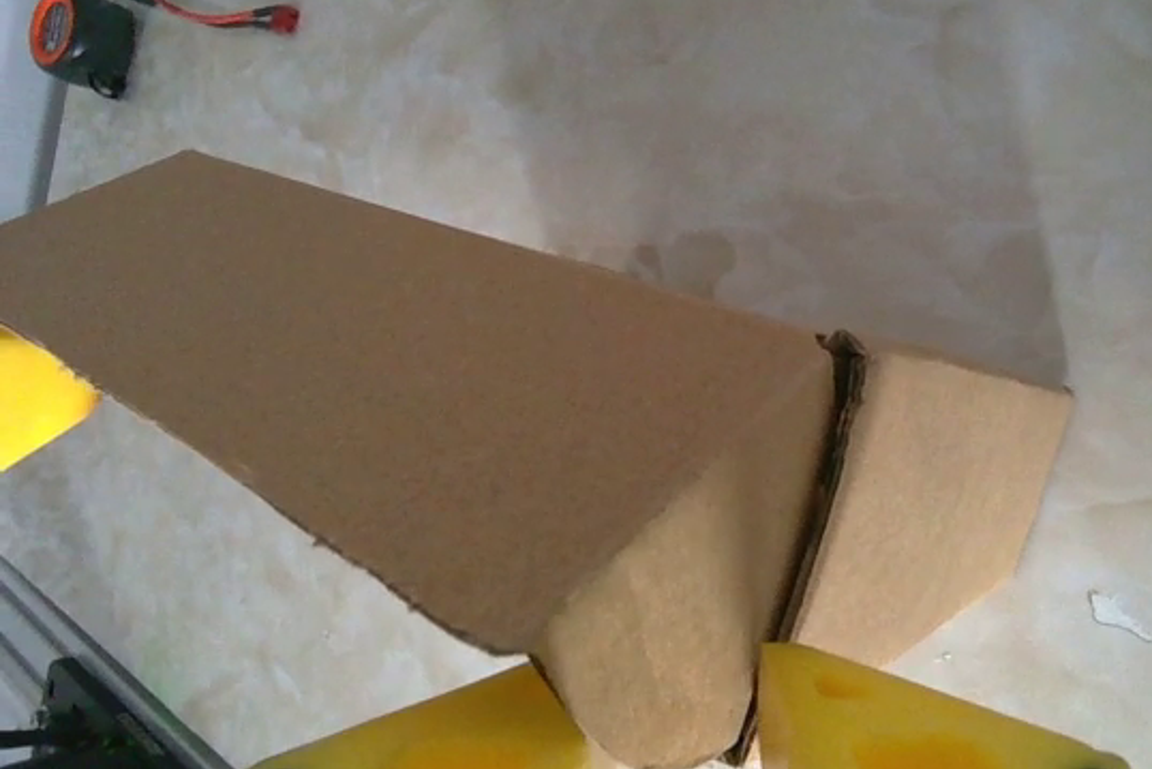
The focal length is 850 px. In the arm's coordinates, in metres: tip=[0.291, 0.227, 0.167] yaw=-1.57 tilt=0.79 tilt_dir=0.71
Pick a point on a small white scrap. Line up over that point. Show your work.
Small white scrap: at (1118, 611)
Where the gripper would land: (691, 685)
Error right in the picture ~ 0.025 m
Error up in the picture ~ -0.013 m (as if seen from straight overhead; perspective puts the point's pixel above the landing spot)
Picture right, in the arm's axes = (cos(yaw), sin(yaw)) = (cos(-1.57), sin(-1.57)) = (0.001, -1.000)
Picture up, in the arm's axes = (-sin(yaw), cos(yaw)) = (1.000, 0.001)
Move = error right * picture right + error up * picture up = 0.025 * (0.001, -1.000) + (-0.013) * (1.000, 0.001) = (-0.013, -0.025) m
New position = tip + move = (0.291, 0.227) + (-0.013, -0.025) = (0.278, 0.202) m
Distance to move = sqrt((-0.013)**2 + (-0.025)**2) = 0.028 m
Lined up before moving (within 0.02 m)? 0.028 >= 0.02, so no
